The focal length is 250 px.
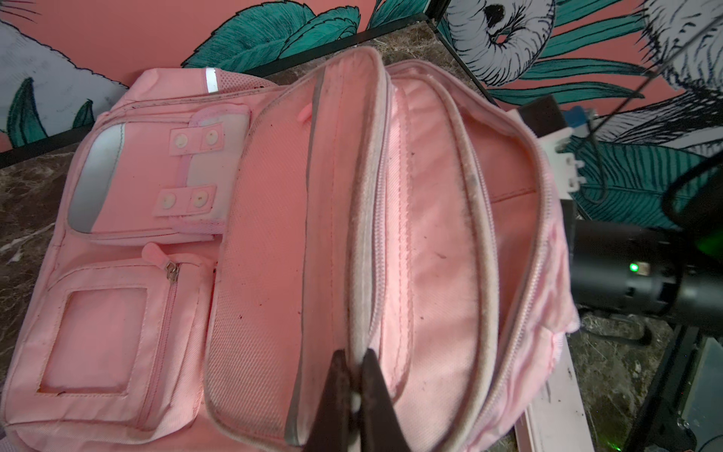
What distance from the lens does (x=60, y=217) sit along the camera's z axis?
0.251m

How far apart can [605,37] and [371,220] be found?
562mm

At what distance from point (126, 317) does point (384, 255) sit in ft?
0.800

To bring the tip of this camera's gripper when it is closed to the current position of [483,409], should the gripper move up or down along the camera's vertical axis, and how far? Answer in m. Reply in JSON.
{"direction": "down", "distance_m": 0.034}

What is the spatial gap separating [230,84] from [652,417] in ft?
2.347

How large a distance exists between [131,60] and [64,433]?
35.0cm

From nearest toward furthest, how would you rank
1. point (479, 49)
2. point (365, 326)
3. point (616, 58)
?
point (365, 326) → point (616, 58) → point (479, 49)

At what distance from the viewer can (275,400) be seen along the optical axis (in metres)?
0.127

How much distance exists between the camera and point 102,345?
8.19 inches

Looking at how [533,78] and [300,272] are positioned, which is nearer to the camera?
[300,272]

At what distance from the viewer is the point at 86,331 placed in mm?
212

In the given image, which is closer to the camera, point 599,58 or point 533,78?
point 599,58

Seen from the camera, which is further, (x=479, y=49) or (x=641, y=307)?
(x=479, y=49)

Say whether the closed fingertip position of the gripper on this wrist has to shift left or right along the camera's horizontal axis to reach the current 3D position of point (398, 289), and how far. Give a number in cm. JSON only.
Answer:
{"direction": "right", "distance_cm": 2.0}

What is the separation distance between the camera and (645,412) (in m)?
0.373

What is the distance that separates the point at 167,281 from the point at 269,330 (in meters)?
0.143

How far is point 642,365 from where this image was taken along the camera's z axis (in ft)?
1.320

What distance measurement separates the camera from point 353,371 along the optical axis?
8.1 centimetres

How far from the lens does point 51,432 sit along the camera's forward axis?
18.8cm

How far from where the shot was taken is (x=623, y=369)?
39.2 cm

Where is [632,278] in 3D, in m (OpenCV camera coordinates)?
(0.165, 0.034, 0.150)

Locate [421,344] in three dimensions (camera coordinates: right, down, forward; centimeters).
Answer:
(3.0, 5.3, 11.3)

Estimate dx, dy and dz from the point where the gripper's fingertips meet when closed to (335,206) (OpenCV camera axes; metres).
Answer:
(-0.007, -0.056, 0.015)

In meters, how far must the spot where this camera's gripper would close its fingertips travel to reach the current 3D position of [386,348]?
0.017

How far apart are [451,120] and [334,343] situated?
0.377 feet

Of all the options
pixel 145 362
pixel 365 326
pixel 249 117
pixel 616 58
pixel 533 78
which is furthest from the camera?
pixel 533 78

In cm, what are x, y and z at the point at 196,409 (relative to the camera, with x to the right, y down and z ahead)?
(-12.5, 14.1, 20.0)
